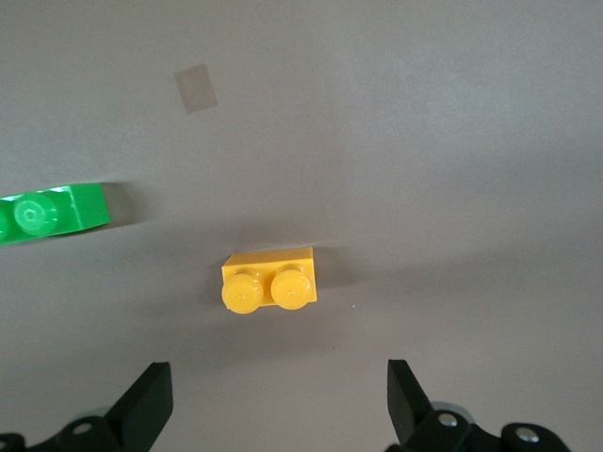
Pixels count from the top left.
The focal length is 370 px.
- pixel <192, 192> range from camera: 11 in
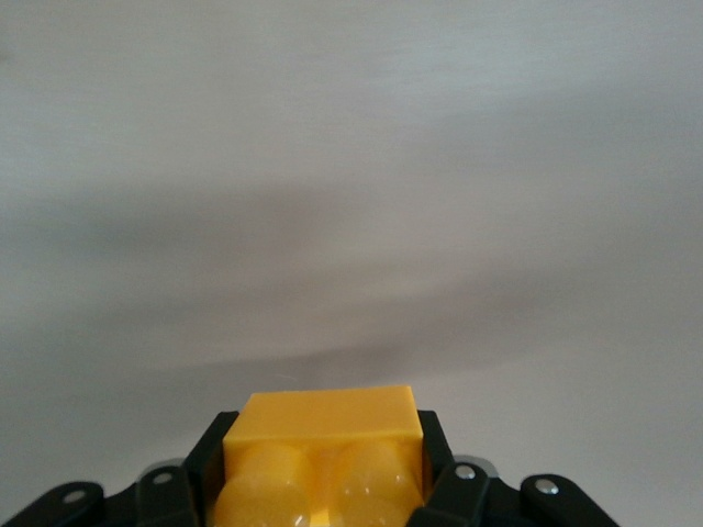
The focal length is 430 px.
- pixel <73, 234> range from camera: 8 in
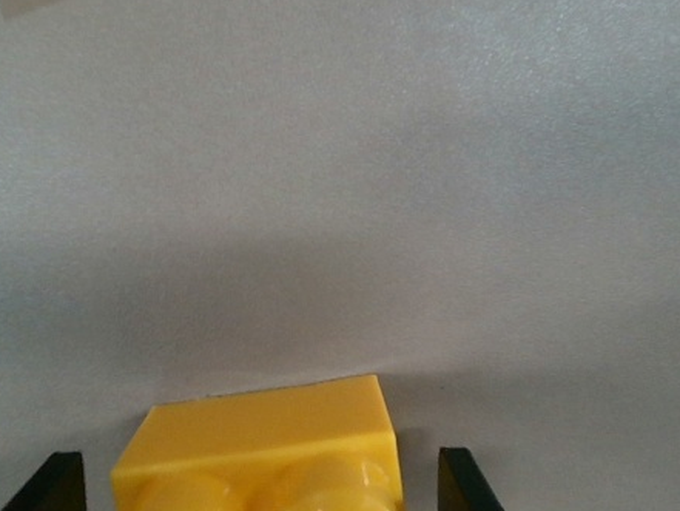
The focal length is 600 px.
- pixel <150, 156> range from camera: 6 in
